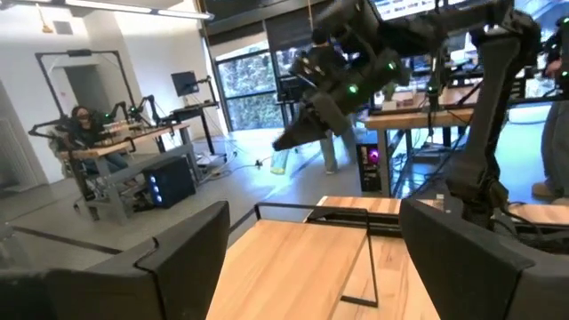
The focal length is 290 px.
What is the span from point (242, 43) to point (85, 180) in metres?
3.19

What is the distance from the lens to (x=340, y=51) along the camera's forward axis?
1.293 ft

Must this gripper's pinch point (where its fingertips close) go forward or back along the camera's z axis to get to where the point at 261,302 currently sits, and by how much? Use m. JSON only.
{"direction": "forward", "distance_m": 0.225}

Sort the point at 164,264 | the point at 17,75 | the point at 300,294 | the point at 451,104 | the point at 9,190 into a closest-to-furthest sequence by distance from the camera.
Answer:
1. the point at 164,264
2. the point at 300,294
3. the point at 451,104
4. the point at 17,75
5. the point at 9,190

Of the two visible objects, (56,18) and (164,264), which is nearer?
(164,264)

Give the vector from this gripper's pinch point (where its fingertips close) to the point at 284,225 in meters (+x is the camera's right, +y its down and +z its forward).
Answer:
(-0.014, 0.089, 0.387)

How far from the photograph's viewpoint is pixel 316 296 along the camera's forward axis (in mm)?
330

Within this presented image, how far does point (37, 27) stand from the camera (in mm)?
3968

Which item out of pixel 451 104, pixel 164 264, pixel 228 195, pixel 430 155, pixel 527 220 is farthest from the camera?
pixel 228 195

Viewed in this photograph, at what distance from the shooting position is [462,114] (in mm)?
1622

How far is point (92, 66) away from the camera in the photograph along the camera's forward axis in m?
3.86

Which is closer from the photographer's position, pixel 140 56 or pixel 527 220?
pixel 527 220

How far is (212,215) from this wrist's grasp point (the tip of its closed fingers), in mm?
39

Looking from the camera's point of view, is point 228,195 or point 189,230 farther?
point 228,195

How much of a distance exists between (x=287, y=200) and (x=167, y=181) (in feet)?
4.66

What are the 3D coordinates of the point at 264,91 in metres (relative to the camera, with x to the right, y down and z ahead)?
(-0.397, -1.241, 4.988)

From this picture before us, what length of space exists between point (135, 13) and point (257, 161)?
2.90m

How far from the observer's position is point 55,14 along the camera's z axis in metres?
4.09

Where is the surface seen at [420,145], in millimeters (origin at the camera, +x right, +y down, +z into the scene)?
(1481, -194, 3184)

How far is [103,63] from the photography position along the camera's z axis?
3912 millimetres

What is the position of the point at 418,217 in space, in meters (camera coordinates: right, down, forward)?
(0.042, 0.018, 0.092)

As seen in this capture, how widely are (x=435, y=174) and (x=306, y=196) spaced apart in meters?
1.20

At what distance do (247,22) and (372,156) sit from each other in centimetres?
344.4

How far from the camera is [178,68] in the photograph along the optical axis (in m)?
4.82

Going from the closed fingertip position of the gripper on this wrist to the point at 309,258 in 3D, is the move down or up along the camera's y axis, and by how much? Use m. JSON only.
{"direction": "down", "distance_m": 0.113}

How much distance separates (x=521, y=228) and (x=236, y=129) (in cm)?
507.7

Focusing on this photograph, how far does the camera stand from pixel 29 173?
4318 millimetres
